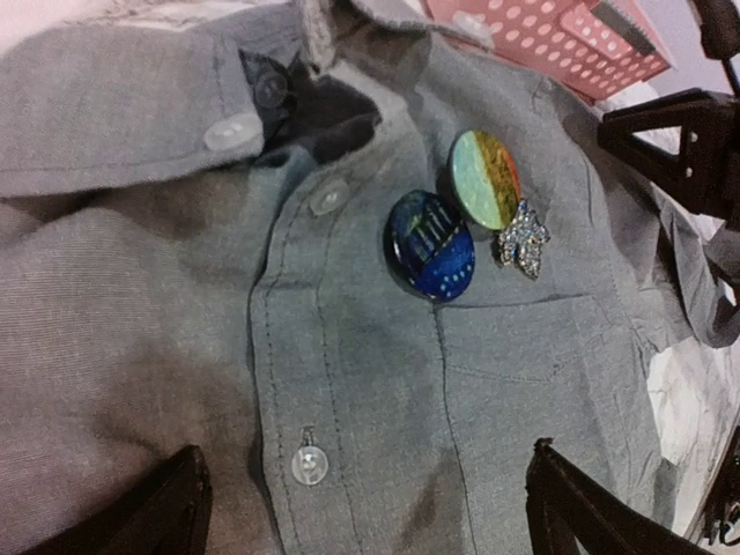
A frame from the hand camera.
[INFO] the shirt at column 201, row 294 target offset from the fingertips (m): left by 0.05, up by 0.04, forward by 0.03
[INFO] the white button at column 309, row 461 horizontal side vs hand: left
